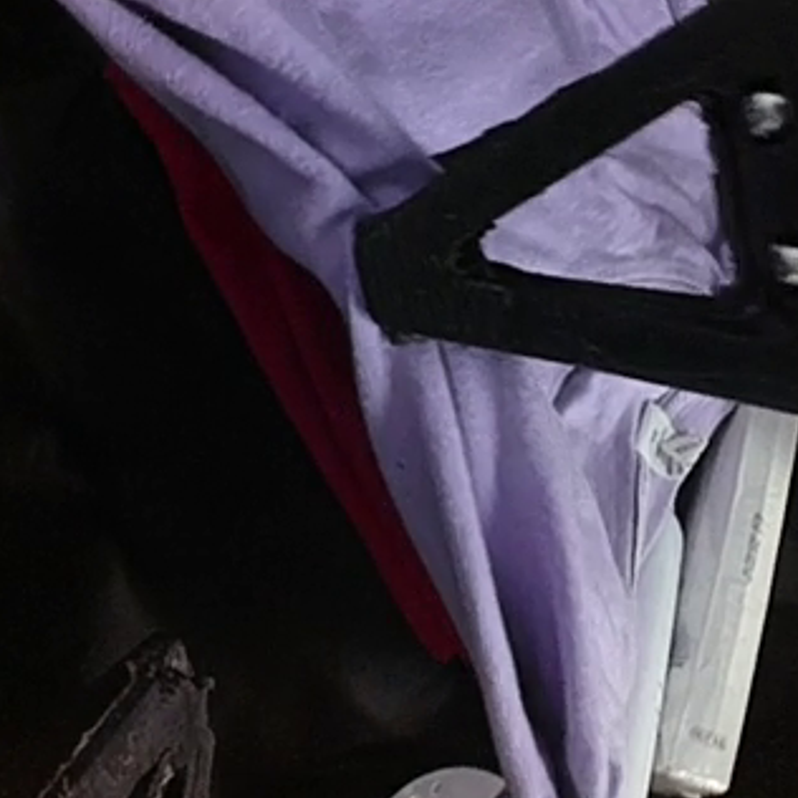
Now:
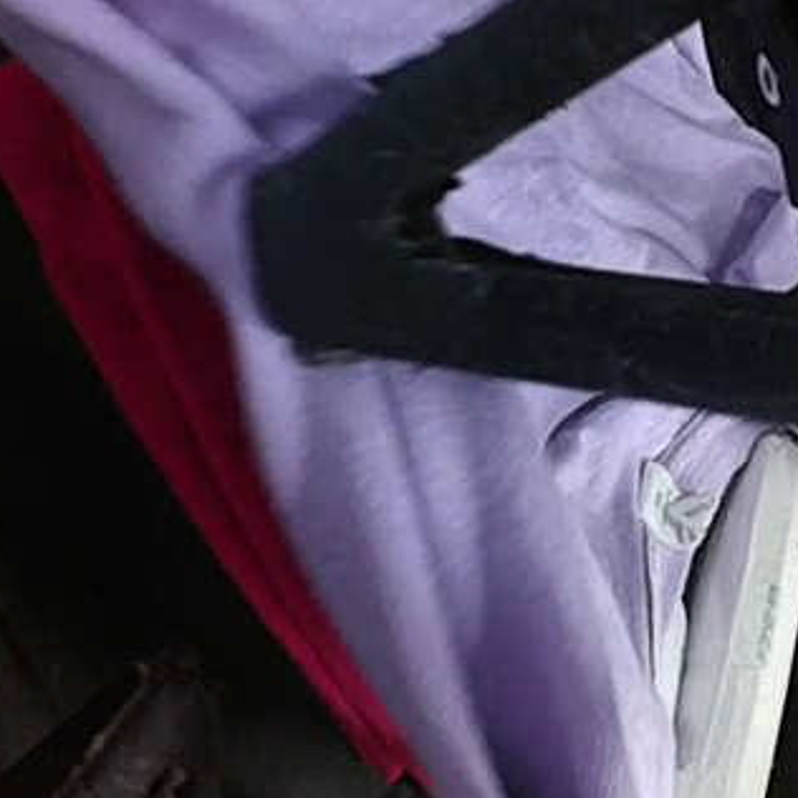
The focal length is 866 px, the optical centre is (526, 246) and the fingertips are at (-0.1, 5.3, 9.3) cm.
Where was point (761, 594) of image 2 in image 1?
[746, 521]
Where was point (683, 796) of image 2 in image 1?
[680, 688]
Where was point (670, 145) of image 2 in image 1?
[679, 135]
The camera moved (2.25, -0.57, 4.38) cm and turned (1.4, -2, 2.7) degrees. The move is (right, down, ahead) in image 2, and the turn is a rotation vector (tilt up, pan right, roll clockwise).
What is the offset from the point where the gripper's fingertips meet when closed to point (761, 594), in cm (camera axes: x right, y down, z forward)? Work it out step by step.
In image 1: (746, 521)
Lens distortion: too large to triangulate
Depth ≈ 25.4 cm
Right of the camera ≈ 7.5 cm
Down from the camera ≈ 11.1 cm
Offset = (right, down, depth) - fingertips = (7.5, 11.1, 25.4) - (-0.1, 5.3, 9.3) = (7.6, 5.8, 16.1) cm
Would the fingertips close on that exact spot? no
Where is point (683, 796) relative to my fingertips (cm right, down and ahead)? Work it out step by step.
In image 1: (680, 688)
Lens distortion: too large to triangulate
Depth ≈ 20.8 cm
Right of the camera ≈ 4.4 cm
Down from the camera ≈ 15.6 cm
Offset = (right, down, depth) - fingertips = (4.4, 15.6, 20.8) - (-0.1, 5.3, 9.3) = (4.5, 10.3, 11.5) cm
Would the fingertips close on that exact spot? no
